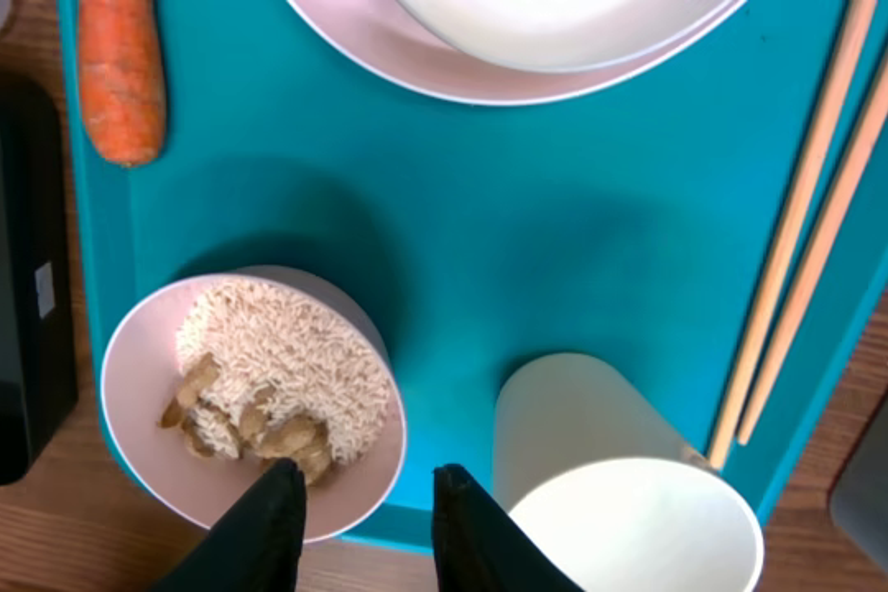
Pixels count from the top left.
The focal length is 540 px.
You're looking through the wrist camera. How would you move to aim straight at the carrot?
3.3 inches to the left and 2.4 inches up.
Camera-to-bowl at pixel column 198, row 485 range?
Its depth is about 9.1 inches.
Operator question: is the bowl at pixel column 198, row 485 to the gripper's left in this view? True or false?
True.
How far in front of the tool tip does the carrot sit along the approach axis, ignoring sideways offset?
5.0 inches from the fingertips.
